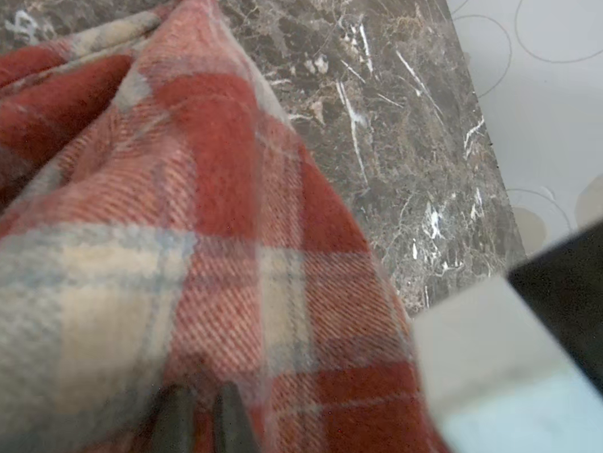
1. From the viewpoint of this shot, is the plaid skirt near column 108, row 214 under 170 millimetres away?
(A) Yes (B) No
(A) Yes
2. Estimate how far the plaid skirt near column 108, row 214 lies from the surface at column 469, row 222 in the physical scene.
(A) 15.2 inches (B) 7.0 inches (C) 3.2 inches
(A) 15.2 inches
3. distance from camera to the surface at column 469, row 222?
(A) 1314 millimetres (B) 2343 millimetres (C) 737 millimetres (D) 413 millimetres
(D) 413 millimetres
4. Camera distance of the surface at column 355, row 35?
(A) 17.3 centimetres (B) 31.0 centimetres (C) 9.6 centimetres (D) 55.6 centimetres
(B) 31.0 centimetres
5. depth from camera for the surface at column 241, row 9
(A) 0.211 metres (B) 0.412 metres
(A) 0.211 metres
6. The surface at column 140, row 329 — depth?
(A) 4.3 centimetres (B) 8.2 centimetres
(B) 8.2 centimetres
